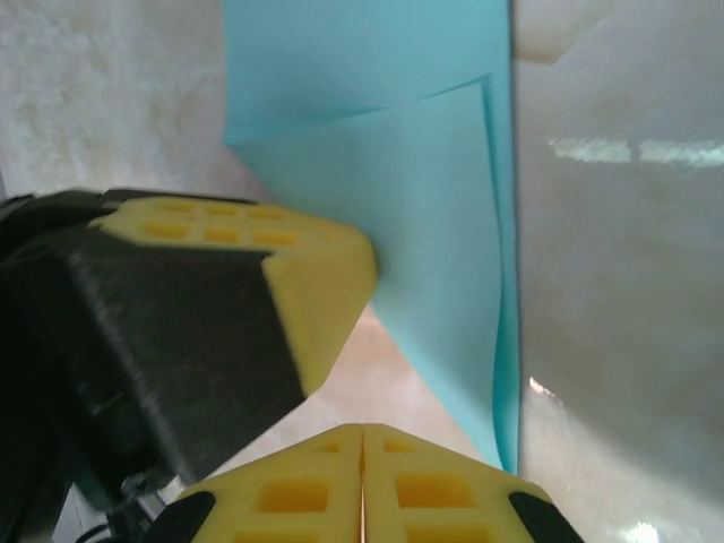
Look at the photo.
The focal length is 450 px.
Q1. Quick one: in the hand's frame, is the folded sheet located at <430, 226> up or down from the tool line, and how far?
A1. up 36 millimeters

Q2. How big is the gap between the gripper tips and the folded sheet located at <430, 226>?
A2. 53 millimeters

